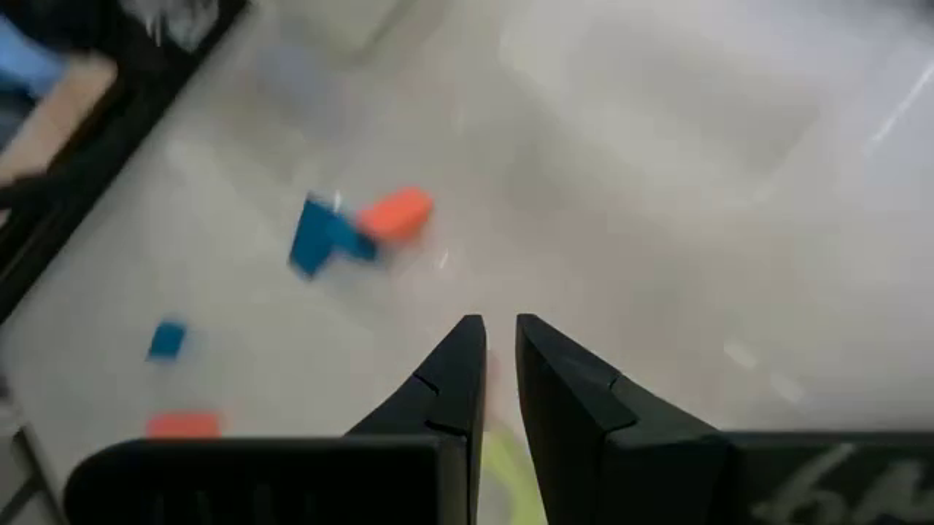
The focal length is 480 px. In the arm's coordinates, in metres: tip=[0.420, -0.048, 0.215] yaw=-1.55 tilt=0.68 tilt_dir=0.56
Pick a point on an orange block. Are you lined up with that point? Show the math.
Orange block: pixel (394, 219)
Going straight down, the gripper lands at: (610, 356)
Offset right in the image ≈ -0.135 m
Offset up in the image ≈ 0.094 m
Image right, in the arm's axes = (cos(yaw), sin(yaw)) = (cos(-1.55), sin(-1.55)) = (0.021, -1.000)
Image up, in the arm's axes = (-sin(yaw), cos(yaw)) = (1.000, 0.021)
Move = offset right × image right + offset up × image up = -0.135 × (0.021, -1.000) + 0.094 × (1.000, 0.021) = (0.091, 0.137) m
Target = tip + move = (0.420, -0.048) + (0.091, 0.137) = (0.511, 0.089) m
Length of the move = √(0.091² + 0.137²) = 0.164 m
Lined up (within 0.02 m)? 0.164 ≥ 0.02, so no
